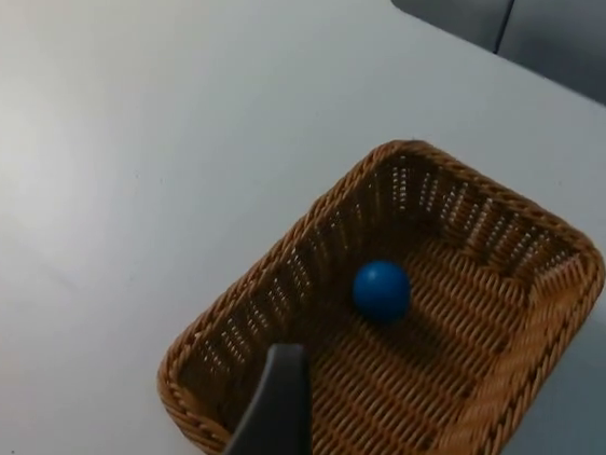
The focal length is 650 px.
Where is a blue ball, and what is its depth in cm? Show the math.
Position in the image: (382, 283)
Edge pixels: (381, 261), (381, 322)
Size in pixels = 322 − 261 = 61 px
True size ≈ 4.5 cm
Depth = focal length × true size / size in pixels = 650 × 4.5 / 61 = 48.0 cm
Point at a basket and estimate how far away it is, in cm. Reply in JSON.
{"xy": [444, 380], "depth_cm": 47.8}
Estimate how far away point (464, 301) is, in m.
0.516
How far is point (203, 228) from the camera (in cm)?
57.8
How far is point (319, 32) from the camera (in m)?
0.745
